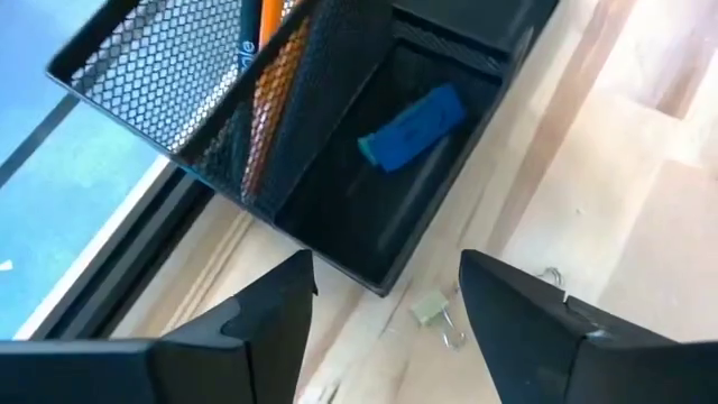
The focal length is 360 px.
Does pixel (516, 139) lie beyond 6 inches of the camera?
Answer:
yep
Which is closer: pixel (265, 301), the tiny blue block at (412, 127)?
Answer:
pixel (265, 301)
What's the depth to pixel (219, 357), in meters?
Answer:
0.048 meters
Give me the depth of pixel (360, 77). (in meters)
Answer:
0.179 meters
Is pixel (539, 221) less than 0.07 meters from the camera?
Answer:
nope
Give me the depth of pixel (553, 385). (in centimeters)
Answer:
6.6 centimeters
